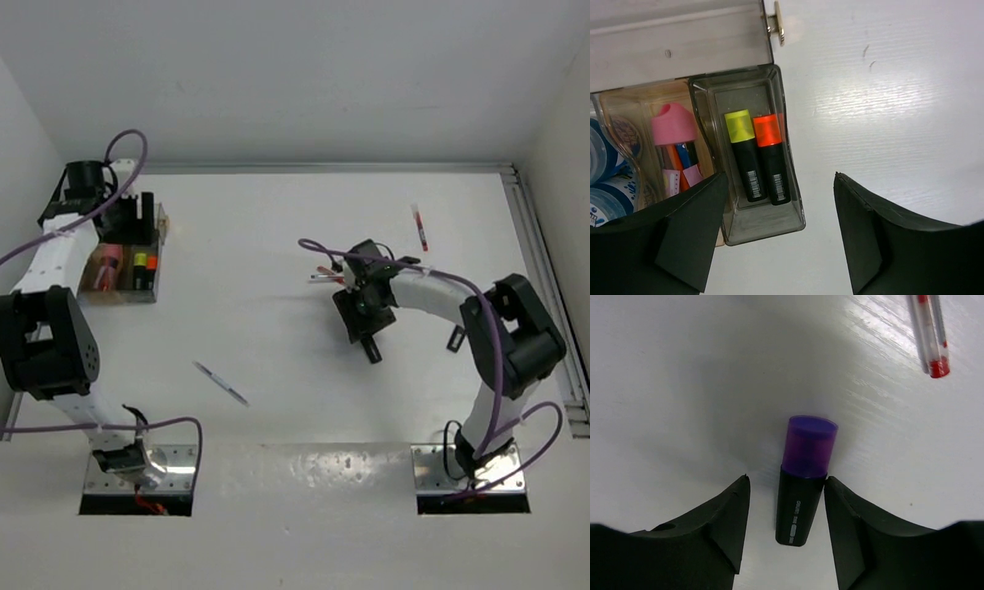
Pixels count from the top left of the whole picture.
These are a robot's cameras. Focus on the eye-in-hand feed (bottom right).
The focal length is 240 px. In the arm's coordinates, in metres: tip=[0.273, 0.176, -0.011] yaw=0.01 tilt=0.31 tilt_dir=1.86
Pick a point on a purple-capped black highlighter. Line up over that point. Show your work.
Purple-capped black highlighter: at (802, 480)
Going straight down, the gripper lands at: (787, 480)
Offset right in the image ≈ 0.009 m
Offset up in the image ≈ 0.008 m
Image right, in the arm's axes = (cos(yaw), sin(yaw)) = (cos(0.01), sin(0.01)) = (1.000, 0.010)
Image up, in the arm's axes = (-sin(yaw), cos(yaw)) = (-0.010, 1.000)
Move = offset right * image right + offset up * image up = 0.009 * (1.000, 0.010) + 0.008 * (-0.010, 1.000) = (0.009, 0.008) m
Goal = tip + move = (0.273, 0.176) + (0.009, 0.008) = (0.282, 0.184) m
Length of the move = sqrt(0.009^2 + 0.008^2) = 0.012 m
Lined up already (within 0.02 m)? 0.012 < 0.02, so yes
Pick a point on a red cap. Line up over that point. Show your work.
Red cap: at (940, 368)
Going straight down, the gripper lands at: (787, 480)
Offset right in the image ≈ 0.071 m
Offset up in the image ≈ 0.069 m
Image right, in the arm's axes = (cos(yaw), sin(yaw)) = (cos(0.01), sin(0.01)) = (1.000, 0.010)
Image up, in the arm's axes = (-sin(yaw), cos(yaw)) = (-0.010, 1.000)
Move = offset right * image right + offset up * image up = 0.071 * (1.000, 0.010) + 0.069 * (-0.010, 1.000) = (0.070, 0.070) m
Goal = tip + move = (0.273, 0.176) + (0.070, 0.070) = (0.343, 0.246) m
Length of the move = sqrt(0.070^2 + 0.070^2) = 0.099 m
Lined up already (within 0.02 m)? 0.099 >= 0.02, so no
